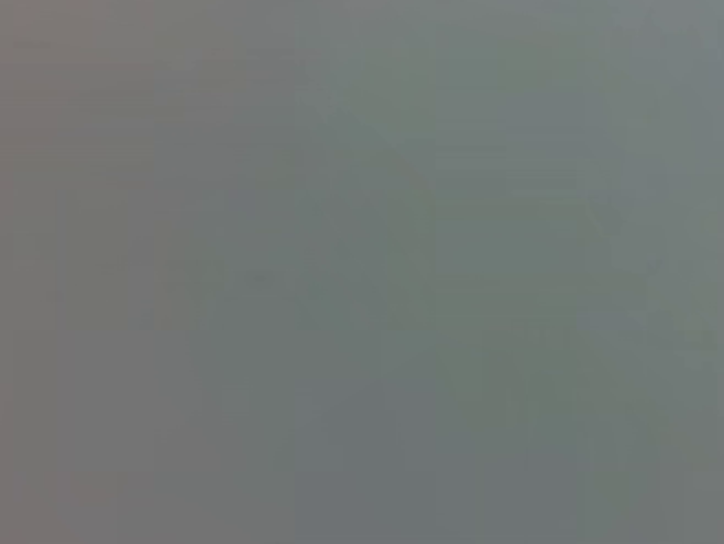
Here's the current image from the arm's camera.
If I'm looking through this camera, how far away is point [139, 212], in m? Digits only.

0.295

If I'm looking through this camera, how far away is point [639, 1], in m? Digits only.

0.354

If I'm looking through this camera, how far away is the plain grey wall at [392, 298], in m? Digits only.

0.324

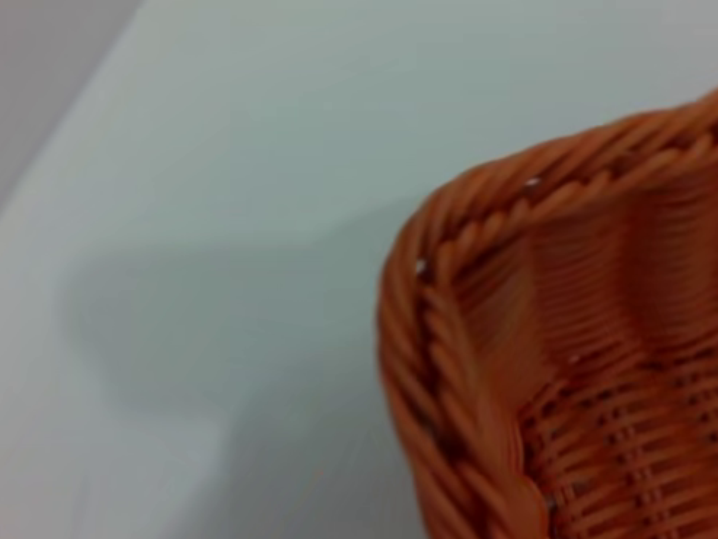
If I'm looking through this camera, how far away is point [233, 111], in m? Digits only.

0.297

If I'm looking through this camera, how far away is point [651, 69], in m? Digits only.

0.281

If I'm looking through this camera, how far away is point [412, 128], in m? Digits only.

0.286

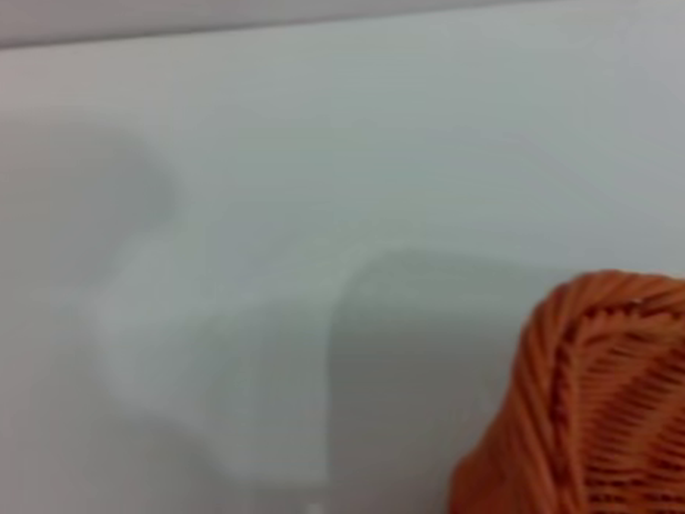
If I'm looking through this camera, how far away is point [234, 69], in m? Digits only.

0.338

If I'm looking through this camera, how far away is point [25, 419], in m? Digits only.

0.292

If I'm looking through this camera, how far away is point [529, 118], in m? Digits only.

0.369

